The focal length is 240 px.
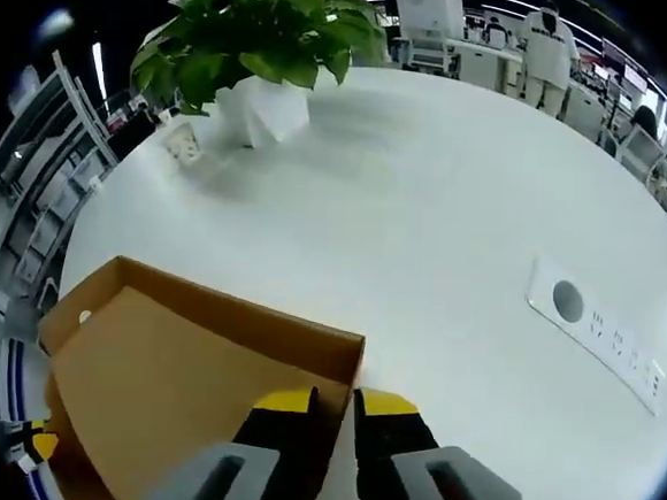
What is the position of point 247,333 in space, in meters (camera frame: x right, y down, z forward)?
(-0.055, 0.053, 0.142)

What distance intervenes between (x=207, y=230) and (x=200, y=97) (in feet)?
0.530

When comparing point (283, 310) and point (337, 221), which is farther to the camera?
point (337, 221)

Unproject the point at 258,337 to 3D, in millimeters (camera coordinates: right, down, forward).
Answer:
(-47, 54, 139)

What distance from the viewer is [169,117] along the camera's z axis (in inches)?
37.12

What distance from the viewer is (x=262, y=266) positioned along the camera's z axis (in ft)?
0.720

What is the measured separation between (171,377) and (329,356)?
0.419ft

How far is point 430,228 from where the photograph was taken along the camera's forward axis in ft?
0.691

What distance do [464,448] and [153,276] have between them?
0.276 meters

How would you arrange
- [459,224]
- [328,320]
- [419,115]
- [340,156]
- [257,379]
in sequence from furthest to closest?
[419,115], [340,156], [459,224], [328,320], [257,379]

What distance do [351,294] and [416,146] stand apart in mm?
233

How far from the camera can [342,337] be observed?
0.113m

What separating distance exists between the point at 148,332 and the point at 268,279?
0.128 m

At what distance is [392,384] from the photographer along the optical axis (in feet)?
0.458

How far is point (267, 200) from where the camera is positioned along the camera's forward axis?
27.8cm

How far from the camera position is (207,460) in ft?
0.135

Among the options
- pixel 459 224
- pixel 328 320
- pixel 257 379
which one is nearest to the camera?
pixel 257 379

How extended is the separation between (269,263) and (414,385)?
6.30 inches

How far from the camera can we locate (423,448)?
2.00 inches

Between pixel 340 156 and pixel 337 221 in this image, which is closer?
pixel 337 221

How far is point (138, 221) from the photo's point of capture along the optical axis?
349 millimetres

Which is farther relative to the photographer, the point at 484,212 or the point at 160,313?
the point at 484,212

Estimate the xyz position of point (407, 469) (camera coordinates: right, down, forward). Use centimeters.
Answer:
(2.0, 5.7, 4.2)
